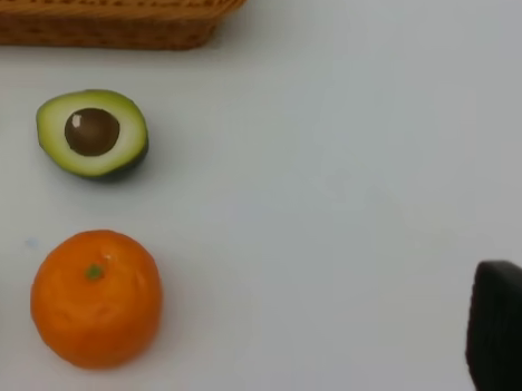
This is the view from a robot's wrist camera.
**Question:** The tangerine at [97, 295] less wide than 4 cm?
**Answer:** no

